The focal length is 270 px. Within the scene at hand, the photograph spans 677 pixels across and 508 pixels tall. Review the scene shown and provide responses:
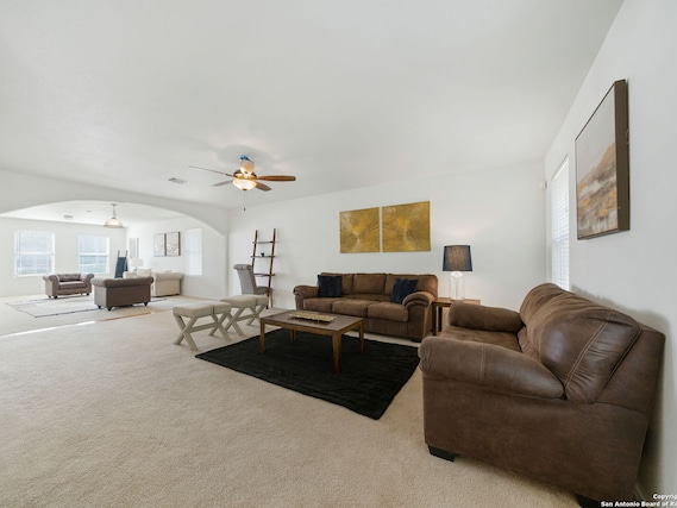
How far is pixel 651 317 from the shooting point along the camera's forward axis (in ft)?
4.33

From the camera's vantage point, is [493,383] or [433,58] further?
[433,58]

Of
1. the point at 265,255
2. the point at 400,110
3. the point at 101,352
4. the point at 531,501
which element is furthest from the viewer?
the point at 265,255

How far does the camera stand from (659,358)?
1.22 meters

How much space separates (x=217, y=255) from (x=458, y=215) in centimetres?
618

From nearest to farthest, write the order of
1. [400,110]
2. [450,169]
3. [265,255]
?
1. [400,110]
2. [450,169]
3. [265,255]

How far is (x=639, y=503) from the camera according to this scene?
132 cm

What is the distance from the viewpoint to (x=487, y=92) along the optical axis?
232 cm

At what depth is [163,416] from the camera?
1.89m

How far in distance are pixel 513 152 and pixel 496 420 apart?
344 centimetres

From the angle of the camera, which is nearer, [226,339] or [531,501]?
[531,501]

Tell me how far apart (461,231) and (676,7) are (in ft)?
11.3

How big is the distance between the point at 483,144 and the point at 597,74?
1.43 m

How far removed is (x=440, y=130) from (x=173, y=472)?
3577mm

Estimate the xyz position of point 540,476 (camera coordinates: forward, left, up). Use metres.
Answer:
(1.39, -0.98, -1.09)

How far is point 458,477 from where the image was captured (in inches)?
57.9

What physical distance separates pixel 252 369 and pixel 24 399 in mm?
1823

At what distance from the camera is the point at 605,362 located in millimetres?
1274

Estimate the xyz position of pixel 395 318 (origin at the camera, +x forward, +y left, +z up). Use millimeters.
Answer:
(3825, -773, -893)

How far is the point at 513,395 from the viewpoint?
4.71ft

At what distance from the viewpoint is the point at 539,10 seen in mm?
1577

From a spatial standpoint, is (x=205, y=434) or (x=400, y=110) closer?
(x=205, y=434)

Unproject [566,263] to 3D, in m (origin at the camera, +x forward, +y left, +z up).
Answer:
(3.00, -2.38, -0.10)
